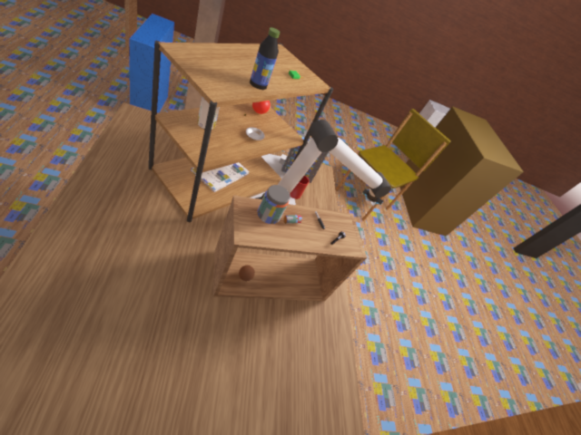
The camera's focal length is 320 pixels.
lens-to-jar at pixel [273, 204] distance ... 88.6 centimetres
estimated depth of the spot at pixel [213, 62] ... 100.6 centimetres
farther from lens, the spot at pixel [301, 189] or the bottle at pixel [265, 61] ... the spot at pixel [301, 189]
relative depth the spot at pixel [251, 108] wrt the spot at pixel [233, 261] ... 21.1 centimetres
line length the bottle at pixel [265, 61] to the jar at pixel [273, 204] ... 42.5 centimetres
the spot at pixel [323, 244] range from camera ... 97.6 centimetres
Euclidean the spot at pixel [301, 189]–the spot at pixel [251, 108] ... 42.4 centimetres
the spot at pixel [384, 326] z-depth ... 222.0 centimetres
